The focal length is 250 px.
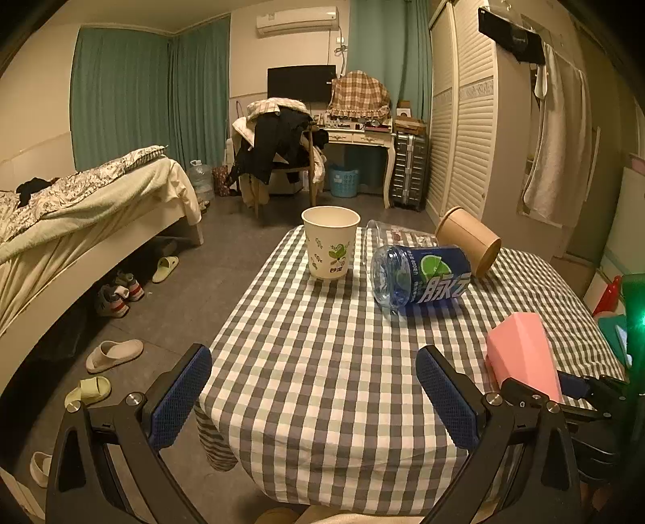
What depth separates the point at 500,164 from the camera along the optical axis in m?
0.811

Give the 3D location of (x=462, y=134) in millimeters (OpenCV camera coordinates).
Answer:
(1000, -950, 1241)

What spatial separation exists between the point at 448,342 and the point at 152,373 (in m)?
0.904

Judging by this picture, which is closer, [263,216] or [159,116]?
[263,216]

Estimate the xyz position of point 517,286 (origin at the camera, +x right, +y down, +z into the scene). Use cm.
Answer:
(32.2, 1.7, 29.4)

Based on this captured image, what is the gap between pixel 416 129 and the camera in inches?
68.86

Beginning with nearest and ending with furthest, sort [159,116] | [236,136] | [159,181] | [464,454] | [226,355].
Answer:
[464,454]
[226,355]
[159,181]
[236,136]
[159,116]

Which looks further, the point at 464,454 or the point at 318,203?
the point at 318,203

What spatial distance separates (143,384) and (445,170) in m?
2.214

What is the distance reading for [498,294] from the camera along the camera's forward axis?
0.286 metres

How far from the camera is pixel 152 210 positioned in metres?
1.029

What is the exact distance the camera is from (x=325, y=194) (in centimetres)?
245.1

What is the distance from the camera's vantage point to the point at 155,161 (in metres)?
0.960

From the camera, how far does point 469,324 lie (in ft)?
0.788

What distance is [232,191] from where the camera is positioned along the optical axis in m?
2.435

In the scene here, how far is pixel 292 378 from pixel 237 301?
3.026 ft

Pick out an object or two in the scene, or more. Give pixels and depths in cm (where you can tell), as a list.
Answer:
- checked tablecloth (323, 347): 22.5 cm
- bed (80, 226)
- blue-labelled bottle (423, 278): 23.4 cm
- white paper cup (331, 248): 28.6 cm
- brown paper cup (470, 242): 29.6 cm

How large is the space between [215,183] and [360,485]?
2795 millimetres
